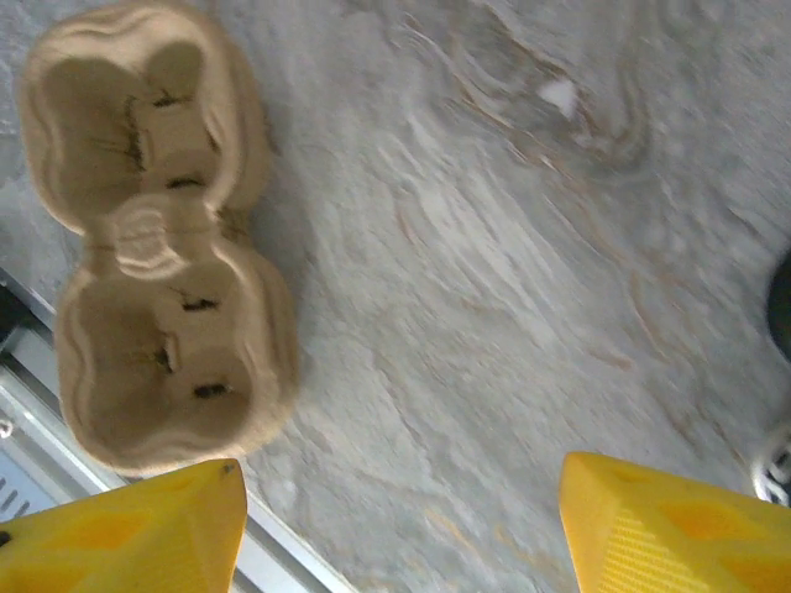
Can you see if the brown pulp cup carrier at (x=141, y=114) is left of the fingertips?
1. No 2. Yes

2

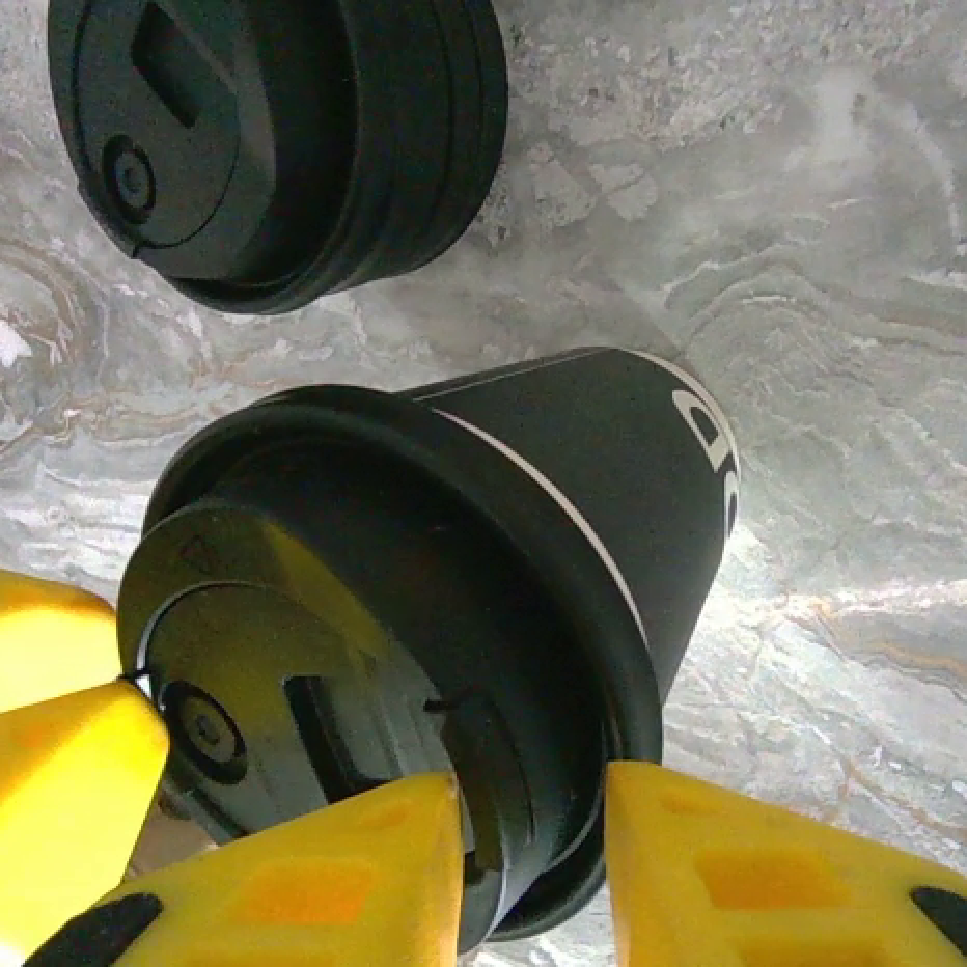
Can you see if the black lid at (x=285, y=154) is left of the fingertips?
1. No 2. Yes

2

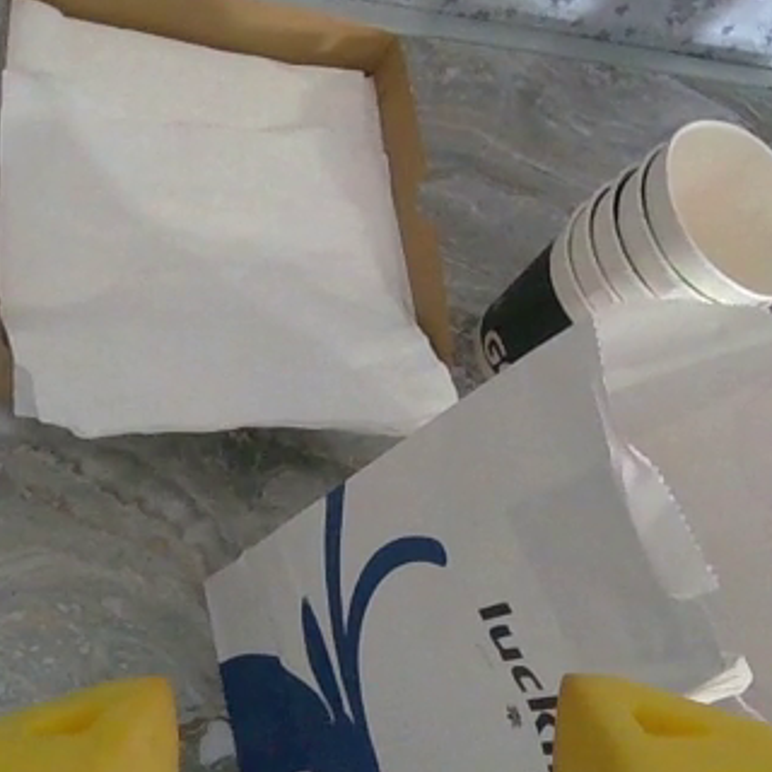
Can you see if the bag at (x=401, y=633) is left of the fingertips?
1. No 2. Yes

1

